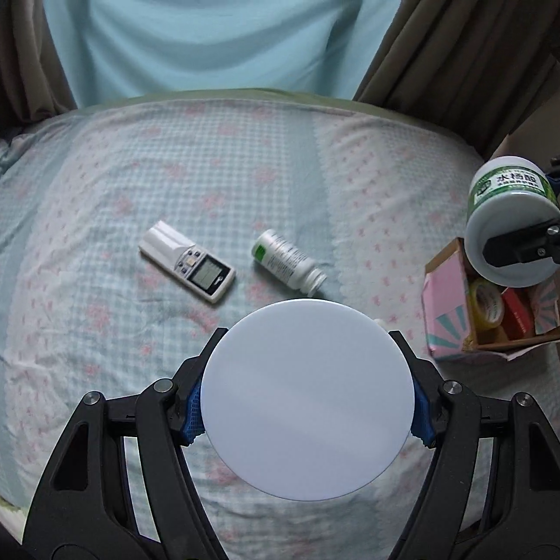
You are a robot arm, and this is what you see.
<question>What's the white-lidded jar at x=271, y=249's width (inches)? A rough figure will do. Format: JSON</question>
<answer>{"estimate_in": 2}</answer>
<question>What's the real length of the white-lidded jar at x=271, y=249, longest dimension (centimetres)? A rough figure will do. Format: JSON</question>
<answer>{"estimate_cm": 11}</answer>
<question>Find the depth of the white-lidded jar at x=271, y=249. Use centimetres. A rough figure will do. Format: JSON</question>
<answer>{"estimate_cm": 36}</answer>
